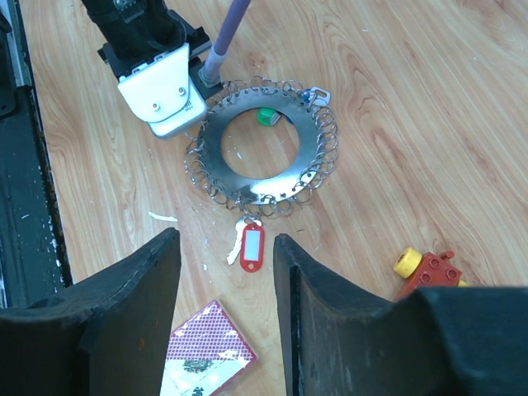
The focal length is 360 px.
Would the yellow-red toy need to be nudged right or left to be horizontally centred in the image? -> left
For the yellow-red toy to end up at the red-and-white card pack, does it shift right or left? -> left
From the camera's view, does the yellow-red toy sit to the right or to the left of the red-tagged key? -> right
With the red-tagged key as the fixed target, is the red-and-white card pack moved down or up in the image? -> up
